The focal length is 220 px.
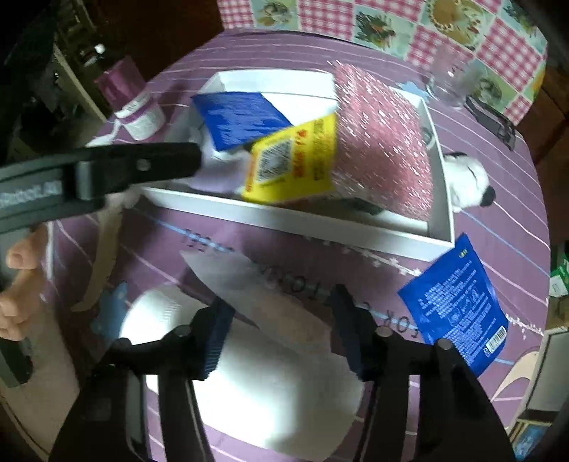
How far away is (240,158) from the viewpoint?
18.4cm

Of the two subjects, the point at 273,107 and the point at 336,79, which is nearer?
the point at 336,79

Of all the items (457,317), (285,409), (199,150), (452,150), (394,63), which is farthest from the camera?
(394,63)

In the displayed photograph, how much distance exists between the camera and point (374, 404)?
0.043 metres

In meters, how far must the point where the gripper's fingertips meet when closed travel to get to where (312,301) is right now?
0.034

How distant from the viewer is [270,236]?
176 millimetres

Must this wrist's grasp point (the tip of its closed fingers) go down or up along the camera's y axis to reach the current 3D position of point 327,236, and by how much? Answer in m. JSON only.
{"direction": "up", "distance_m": 0.035}

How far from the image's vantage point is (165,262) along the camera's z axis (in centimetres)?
17.7

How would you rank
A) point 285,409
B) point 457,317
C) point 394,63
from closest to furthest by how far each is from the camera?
point 285,409 → point 457,317 → point 394,63

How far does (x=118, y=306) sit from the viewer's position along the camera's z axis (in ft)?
0.541

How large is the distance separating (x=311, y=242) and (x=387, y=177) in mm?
83

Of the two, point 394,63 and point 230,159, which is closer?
point 230,159

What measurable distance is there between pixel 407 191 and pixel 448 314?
0.375 feet

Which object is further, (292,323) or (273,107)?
(273,107)

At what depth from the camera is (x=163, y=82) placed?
0.328 m

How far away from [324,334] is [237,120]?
0.654 ft

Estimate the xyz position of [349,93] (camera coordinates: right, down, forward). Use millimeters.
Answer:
(39, -81, 103)

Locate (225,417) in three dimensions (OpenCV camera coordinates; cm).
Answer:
(-2.9, 9.3, 7.9)

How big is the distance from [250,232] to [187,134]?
5.48 inches

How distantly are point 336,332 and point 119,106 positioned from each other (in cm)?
33.4

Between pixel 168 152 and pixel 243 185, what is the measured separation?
105mm

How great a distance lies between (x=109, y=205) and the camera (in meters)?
0.212

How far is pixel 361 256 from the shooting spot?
16.4 cm

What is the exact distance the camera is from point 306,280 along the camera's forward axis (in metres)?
0.159

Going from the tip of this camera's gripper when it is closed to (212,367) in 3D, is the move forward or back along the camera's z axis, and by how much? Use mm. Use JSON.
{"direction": "back", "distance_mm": 58}

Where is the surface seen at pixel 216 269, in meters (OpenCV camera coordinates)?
(-0.052, 0.028, 0.167)

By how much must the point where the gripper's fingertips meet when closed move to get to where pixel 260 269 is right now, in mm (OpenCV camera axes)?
(-17, -10, 36)
